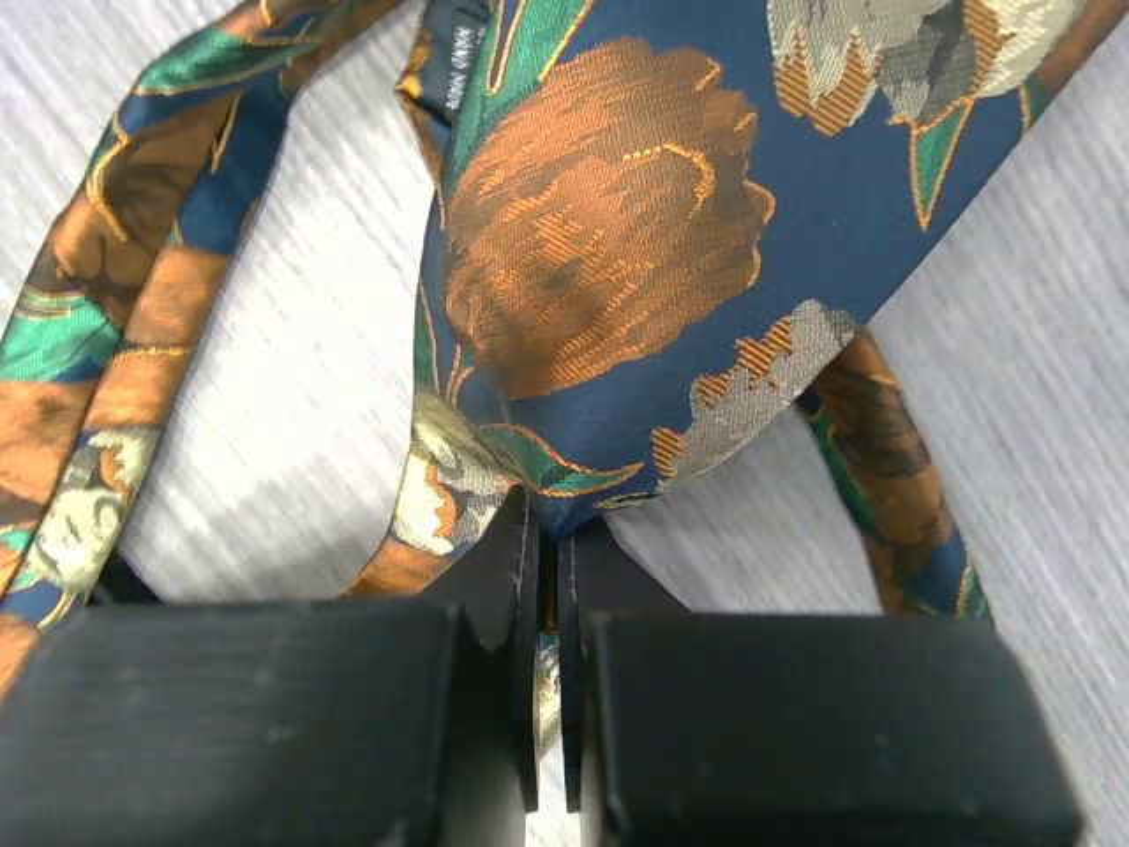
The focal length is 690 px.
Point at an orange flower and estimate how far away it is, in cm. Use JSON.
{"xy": [605, 212], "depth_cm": 9.2}
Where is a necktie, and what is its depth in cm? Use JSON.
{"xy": [692, 193], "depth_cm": 8.9}
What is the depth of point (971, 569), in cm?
13.4
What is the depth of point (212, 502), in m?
0.174
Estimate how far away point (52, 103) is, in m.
0.146
